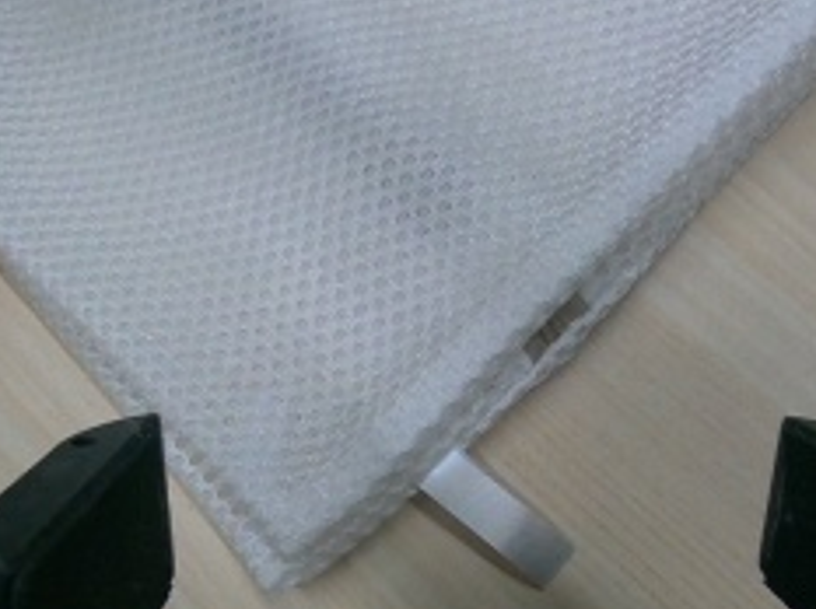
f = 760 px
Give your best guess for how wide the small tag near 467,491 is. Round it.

Approx. 1 cm.

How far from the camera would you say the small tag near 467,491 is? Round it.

Approx. 15 cm.

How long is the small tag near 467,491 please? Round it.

Approx. 3 cm.

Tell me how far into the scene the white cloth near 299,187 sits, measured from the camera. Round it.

Approx. 17 cm.

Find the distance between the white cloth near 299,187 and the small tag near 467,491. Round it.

Approx. 8 cm.

